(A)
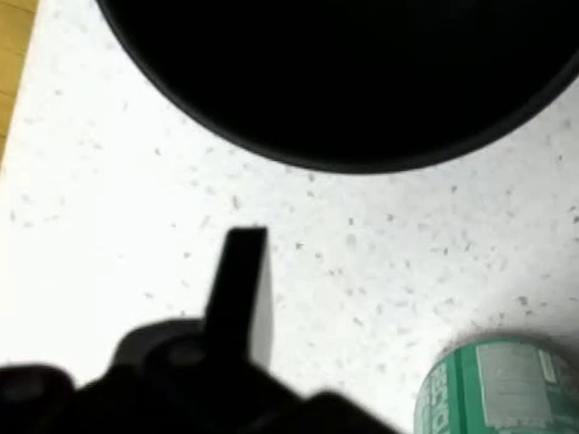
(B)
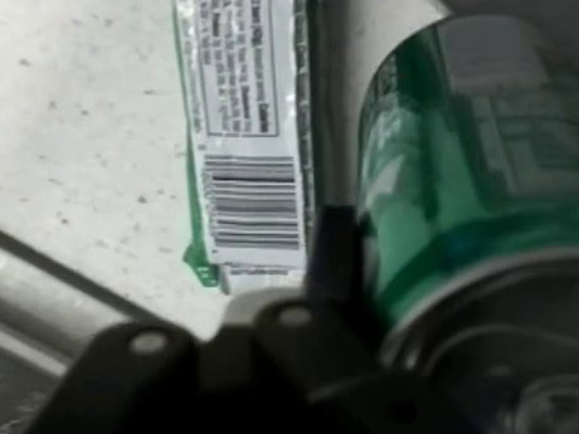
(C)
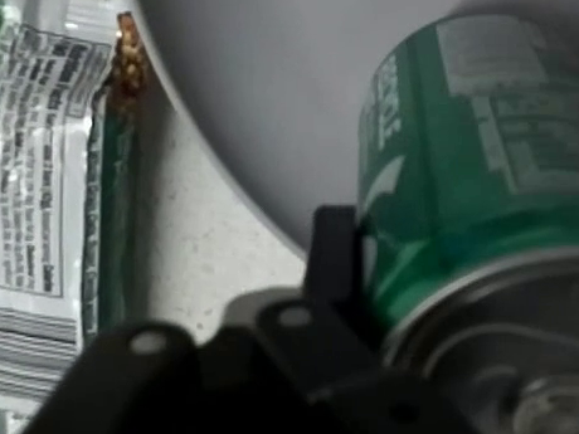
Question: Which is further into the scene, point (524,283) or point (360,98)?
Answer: point (360,98)

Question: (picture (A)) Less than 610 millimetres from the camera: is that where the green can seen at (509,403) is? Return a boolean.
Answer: true

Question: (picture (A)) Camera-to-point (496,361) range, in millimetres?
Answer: roughly 267 millimetres

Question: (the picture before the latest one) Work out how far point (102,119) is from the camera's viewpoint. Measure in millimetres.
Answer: roughly 276 millimetres

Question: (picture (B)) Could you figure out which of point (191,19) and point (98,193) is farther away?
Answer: point (98,193)

